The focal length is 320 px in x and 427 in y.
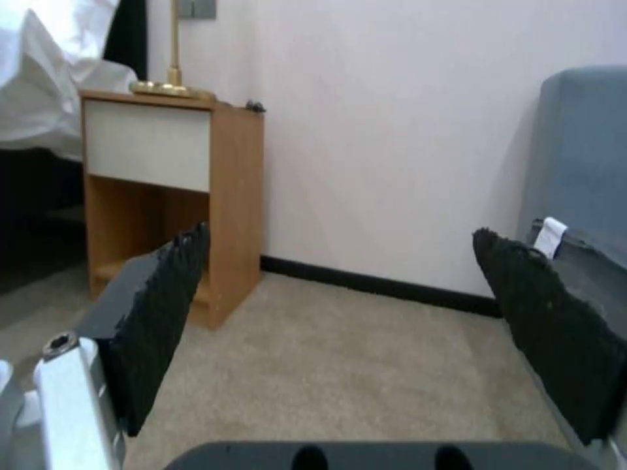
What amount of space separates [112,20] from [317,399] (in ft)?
3.786

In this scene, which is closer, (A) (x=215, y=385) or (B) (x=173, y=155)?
(A) (x=215, y=385)

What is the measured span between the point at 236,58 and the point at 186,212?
0.454 meters

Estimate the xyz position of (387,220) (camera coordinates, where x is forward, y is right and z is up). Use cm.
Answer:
(108.6, 25.3, 3.8)

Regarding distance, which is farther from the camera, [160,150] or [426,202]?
[426,202]

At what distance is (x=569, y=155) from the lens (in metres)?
0.808

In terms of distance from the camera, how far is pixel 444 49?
0.979 m

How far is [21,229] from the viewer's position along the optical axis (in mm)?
1361

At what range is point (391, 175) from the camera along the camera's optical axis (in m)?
1.064

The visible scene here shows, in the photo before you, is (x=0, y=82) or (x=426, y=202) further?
(x=426, y=202)

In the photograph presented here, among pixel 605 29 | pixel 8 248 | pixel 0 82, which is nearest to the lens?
pixel 0 82

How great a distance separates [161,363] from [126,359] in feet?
0.052

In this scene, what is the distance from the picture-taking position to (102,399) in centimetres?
6.8

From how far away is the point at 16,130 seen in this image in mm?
710

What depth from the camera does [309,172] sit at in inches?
44.32

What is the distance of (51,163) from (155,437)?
0.681 m

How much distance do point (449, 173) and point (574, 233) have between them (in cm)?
42.1

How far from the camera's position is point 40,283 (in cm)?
97.1

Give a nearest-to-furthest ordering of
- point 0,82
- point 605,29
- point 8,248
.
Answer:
1. point 0,82
2. point 605,29
3. point 8,248

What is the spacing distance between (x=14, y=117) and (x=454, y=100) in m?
1.143

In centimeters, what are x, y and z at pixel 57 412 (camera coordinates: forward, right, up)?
(5.7, -4.6, -2.4)

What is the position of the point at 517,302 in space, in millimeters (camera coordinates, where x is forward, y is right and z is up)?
(99, 64, -16)

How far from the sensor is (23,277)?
0.995 m
